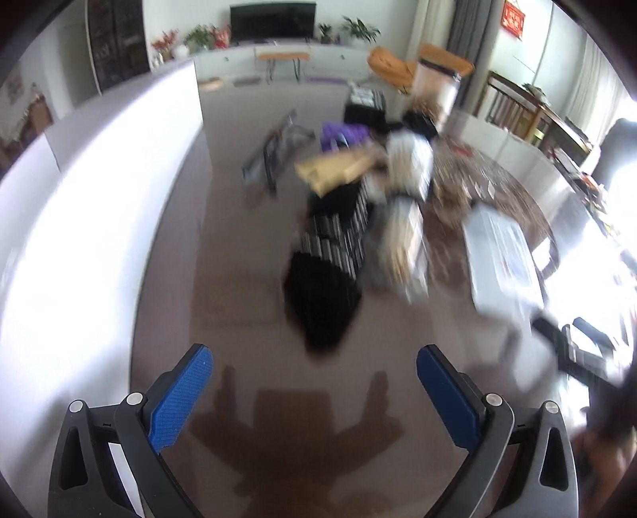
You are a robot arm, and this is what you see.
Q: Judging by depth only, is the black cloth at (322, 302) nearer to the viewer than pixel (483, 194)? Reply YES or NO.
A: YES
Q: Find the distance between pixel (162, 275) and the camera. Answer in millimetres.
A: 154 mm
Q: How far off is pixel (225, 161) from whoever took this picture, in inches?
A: 8.9 in
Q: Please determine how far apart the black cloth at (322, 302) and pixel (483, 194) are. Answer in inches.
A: 7.2 in
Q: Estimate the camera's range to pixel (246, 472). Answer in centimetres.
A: 9.8 cm
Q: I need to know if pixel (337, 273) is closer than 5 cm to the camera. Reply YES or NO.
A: NO
